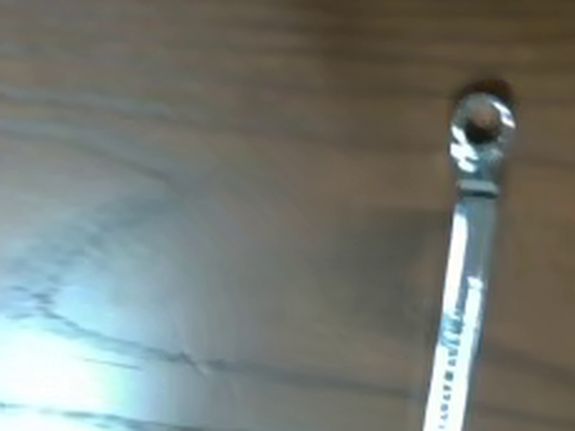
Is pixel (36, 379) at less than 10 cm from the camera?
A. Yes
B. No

B

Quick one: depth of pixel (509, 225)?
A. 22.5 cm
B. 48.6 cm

A

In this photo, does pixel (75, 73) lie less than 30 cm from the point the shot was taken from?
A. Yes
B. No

A

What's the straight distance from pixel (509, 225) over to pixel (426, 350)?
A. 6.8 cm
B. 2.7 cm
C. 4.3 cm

C

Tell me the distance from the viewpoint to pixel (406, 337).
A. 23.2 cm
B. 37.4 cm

A

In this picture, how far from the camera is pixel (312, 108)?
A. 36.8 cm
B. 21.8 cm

B

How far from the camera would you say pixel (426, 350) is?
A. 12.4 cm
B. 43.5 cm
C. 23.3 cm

C

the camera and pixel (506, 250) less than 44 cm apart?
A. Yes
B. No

A

